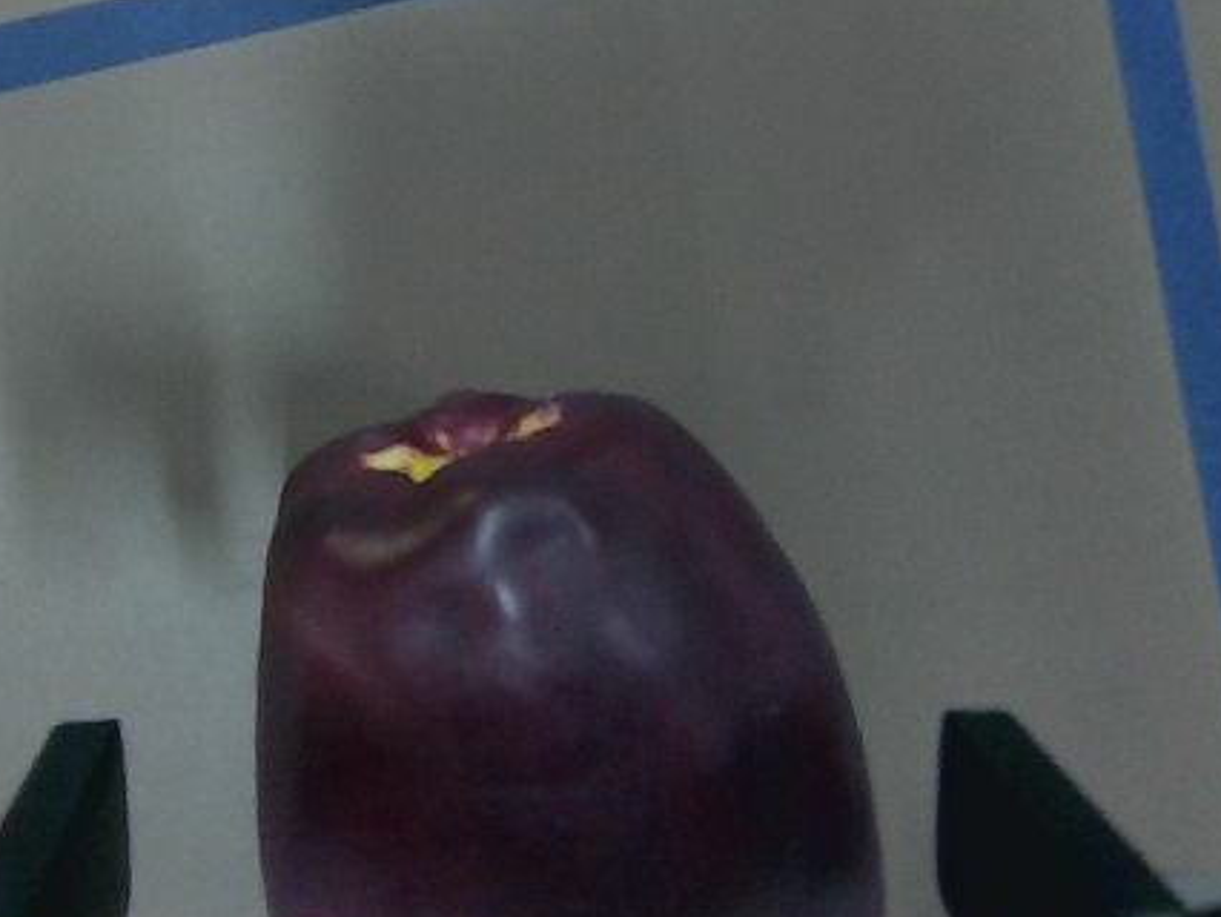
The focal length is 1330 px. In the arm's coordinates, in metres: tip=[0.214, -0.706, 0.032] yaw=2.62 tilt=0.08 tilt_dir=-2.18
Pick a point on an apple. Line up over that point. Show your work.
Apple: at (563, 697)
Where the gripper would land: (523, 745)
Error right in the picture ≈ 0.004 m
Error up in the picture ≈ 0.008 m
Picture right, in the arm's axes = (cos(yaw), sin(yaw)) = (cos(2.62), sin(2.62)) = (-0.867, 0.498)
Picture up, in the arm's axes = (-sin(yaw), cos(yaw)) = (-0.498, -0.867)
Move = error right × picture right + error up × picture up = 0.004 × (-0.867, 0.498) + 0.008 × (-0.498, -0.867) = (-0.007, -0.005) m
New position = tip + move = (0.214, -0.706) + (-0.007, -0.005) = (0.207, -0.711) m
Length of the move = √((-0.007)² + (-0.005)²) = 0.009 m
Already lined up (within 0.02 m)? 0.009 < 0.02, so yes
